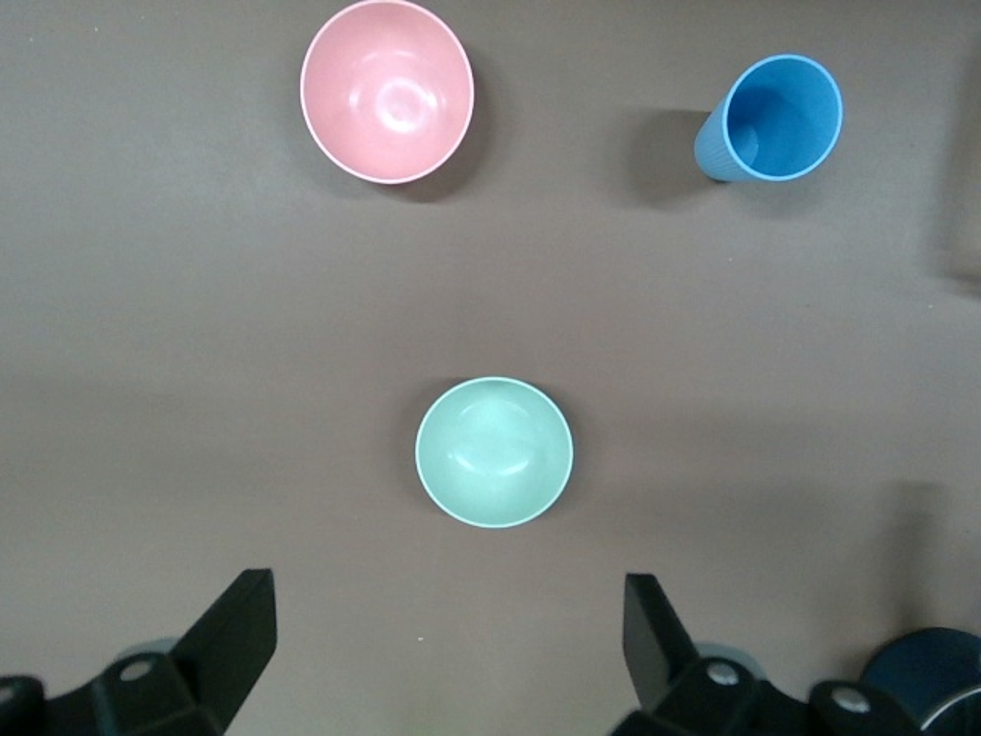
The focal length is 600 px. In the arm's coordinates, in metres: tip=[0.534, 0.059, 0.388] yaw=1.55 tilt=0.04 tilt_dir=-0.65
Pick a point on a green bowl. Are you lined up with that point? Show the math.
Green bowl: pixel (495, 440)
Going straight down, the gripper lands at: (487, 378)
Offset right in the image ≈ 0.005 m
Offset up in the image ≈ -0.063 m
Image right, in the arm's axes = (cos(yaw), sin(yaw)) = (cos(1.55), sin(1.55)) = (0.021, 1.000)
Image up, in the arm's axes = (-sin(yaw), cos(yaw)) = (-1.000, 0.021)
Move = offset right × image right + offset up × image up = 0.005 × (0.021, 1.000) + (-0.063) × (-1.000, 0.021) = (0.063, 0.004) m
Goal = tip + move = (0.534, 0.059) + (0.063, 0.004) = (0.597, 0.063) m
Length of the move = √(0.063² + 0.004²) = 0.063 m
Lined up (within 0.02 m)? 0.063 ≥ 0.02, so no
